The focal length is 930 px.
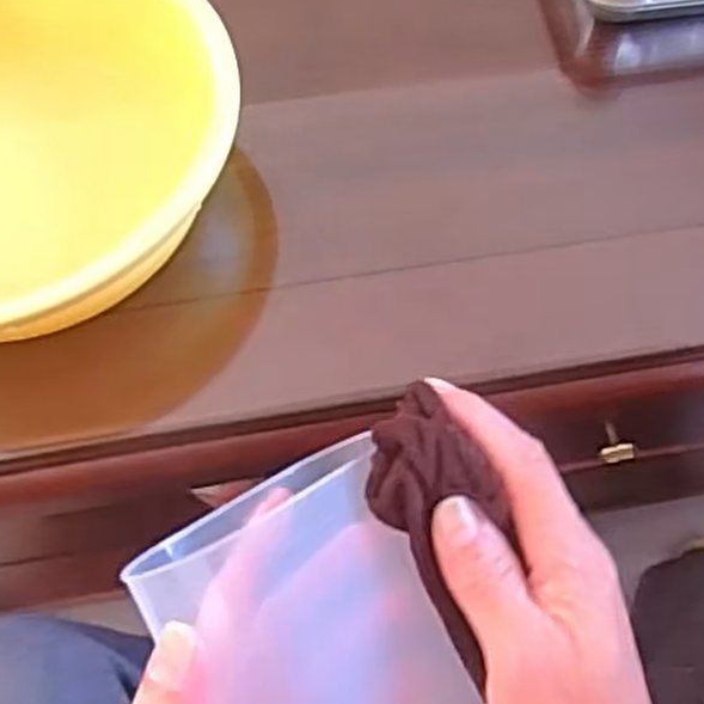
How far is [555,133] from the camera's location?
717 millimetres

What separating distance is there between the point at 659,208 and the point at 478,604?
1.609 ft

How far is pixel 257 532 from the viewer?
0.39m

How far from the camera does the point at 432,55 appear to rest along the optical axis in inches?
27.86

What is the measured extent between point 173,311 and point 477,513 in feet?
1.17

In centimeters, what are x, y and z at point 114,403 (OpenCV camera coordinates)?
(-15.2, 3.0, 63.5)

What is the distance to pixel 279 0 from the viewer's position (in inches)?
27.23

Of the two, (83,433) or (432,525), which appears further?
(83,433)

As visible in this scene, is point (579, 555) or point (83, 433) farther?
point (83, 433)

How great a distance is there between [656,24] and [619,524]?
1.843 feet

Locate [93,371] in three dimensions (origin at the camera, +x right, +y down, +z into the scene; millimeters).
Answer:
(-164, 9, 629)

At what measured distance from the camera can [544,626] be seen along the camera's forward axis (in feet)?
1.03

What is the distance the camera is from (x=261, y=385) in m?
0.60

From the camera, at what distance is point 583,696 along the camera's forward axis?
12.18 inches

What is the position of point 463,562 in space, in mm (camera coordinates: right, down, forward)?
(39, 71, 330)

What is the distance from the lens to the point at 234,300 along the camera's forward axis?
667 mm

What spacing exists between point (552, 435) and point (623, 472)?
0.28 m

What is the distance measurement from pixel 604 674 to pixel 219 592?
150 millimetres

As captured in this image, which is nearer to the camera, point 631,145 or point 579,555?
point 579,555

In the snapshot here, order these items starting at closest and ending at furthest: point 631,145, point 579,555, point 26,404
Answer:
point 579,555 < point 26,404 < point 631,145

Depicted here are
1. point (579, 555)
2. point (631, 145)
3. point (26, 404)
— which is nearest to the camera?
point (579, 555)

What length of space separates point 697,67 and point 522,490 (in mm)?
508

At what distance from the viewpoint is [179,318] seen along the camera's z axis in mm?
643
